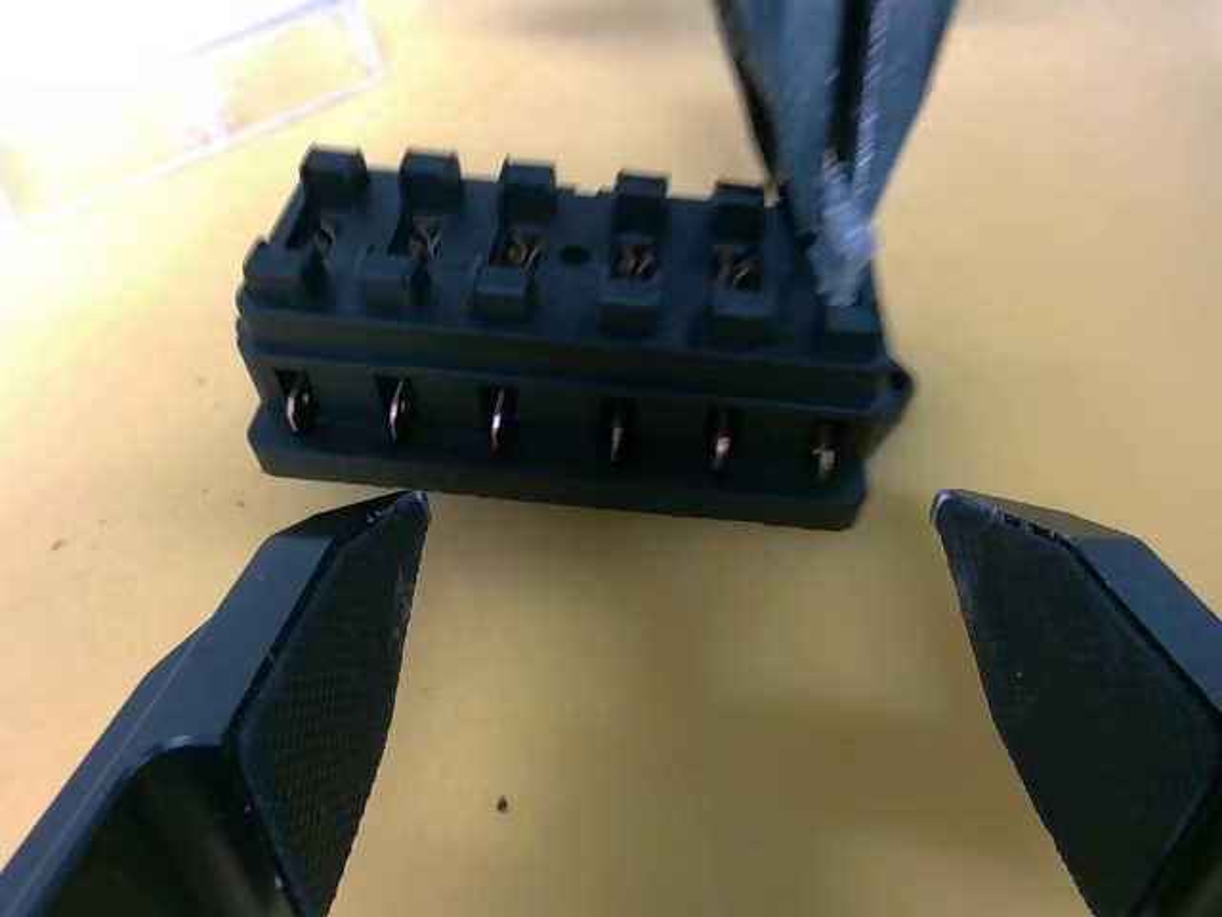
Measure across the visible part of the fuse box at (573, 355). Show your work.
Real span ≈ 4.6 cm
Opposite edges: (559, 502), (590, 191)
Span in pixels = sqrt((590 - 559)^2 + (502 - 191)^2) = 313 px
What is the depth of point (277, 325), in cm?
10.2
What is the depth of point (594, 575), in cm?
11.2
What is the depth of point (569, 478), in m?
0.107
